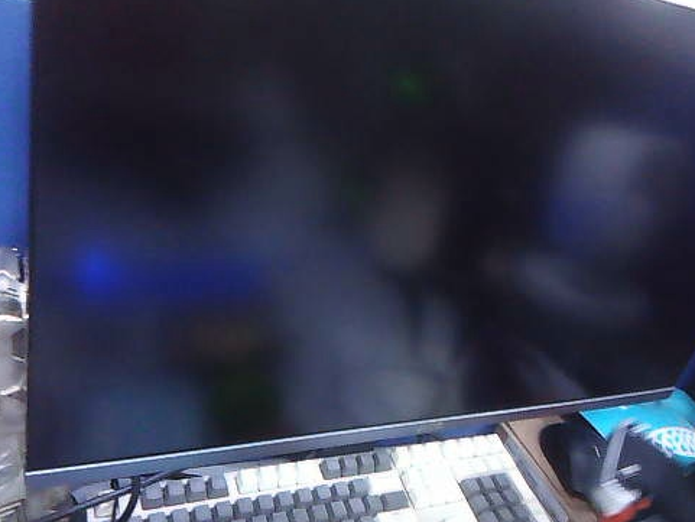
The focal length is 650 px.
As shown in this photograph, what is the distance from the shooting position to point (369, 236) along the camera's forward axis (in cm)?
41.0

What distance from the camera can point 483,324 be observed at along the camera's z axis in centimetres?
50.6

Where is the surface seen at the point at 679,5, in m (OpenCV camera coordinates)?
(0.207, -0.160, 0.412)

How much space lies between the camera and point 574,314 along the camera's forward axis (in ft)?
1.792

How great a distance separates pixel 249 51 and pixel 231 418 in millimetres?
252

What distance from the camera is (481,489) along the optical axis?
27.05 inches

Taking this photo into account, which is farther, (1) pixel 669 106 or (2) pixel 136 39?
(1) pixel 669 106

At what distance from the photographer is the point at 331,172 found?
37.3 cm

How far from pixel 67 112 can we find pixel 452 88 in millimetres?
203

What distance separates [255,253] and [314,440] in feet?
0.615

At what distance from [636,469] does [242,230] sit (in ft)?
1.030

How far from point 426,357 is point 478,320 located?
0.161ft

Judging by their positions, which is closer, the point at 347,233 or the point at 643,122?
the point at 347,233

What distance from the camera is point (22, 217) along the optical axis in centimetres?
48.1

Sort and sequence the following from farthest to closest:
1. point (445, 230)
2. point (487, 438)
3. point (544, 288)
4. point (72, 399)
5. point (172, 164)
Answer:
point (487, 438)
point (544, 288)
point (445, 230)
point (72, 399)
point (172, 164)

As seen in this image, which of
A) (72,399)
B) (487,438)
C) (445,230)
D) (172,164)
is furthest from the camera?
(487,438)

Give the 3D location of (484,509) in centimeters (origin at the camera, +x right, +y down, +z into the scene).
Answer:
(14.0, 25.4, 66.7)

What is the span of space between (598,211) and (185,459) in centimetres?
34.7

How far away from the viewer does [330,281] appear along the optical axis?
41.8 cm

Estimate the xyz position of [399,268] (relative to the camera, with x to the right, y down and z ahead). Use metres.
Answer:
(0.035, 0.005, 0.435)

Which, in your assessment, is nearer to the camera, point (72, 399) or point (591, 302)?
point (72, 399)

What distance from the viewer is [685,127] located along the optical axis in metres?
0.474

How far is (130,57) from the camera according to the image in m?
0.298
